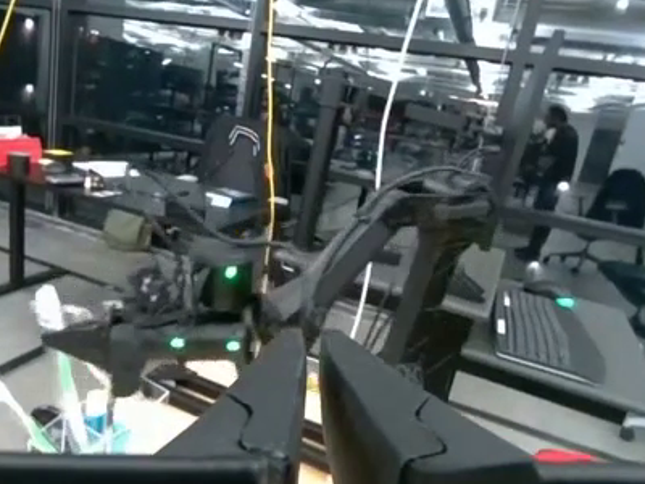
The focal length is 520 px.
### If I'm looking through this camera, how far away is the point at (307,292), in m?
approximately 0.58 m

### camera to the point at (503,34) distance pls
(in m)
approximately 3.22 m

### What's the depth of the point at (86,15) in this frame, in m?
approximately 3.92 m

### which one is more distant the point at (45,186) or the point at (241,65)
the point at (241,65)

### The point at (486,358) and the point at (428,302): which one is nearer to the camera?
the point at (428,302)

